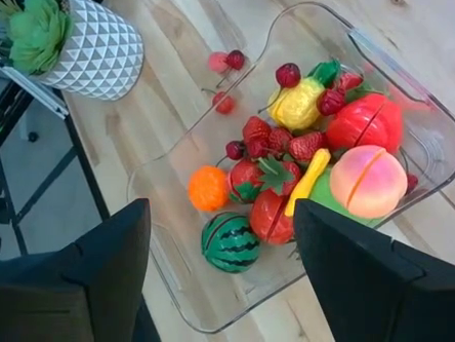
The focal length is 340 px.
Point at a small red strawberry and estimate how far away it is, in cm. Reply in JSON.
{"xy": [306, 143], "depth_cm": 30.1}
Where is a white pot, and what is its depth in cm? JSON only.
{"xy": [94, 73], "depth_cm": 45.0}
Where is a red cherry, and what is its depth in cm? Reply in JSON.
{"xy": [236, 147], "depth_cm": 36.7}
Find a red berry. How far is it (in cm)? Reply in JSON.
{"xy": [288, 73], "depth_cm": 30.8}
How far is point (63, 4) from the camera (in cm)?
41.4
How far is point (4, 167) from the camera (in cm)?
239.3
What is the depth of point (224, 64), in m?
0.40
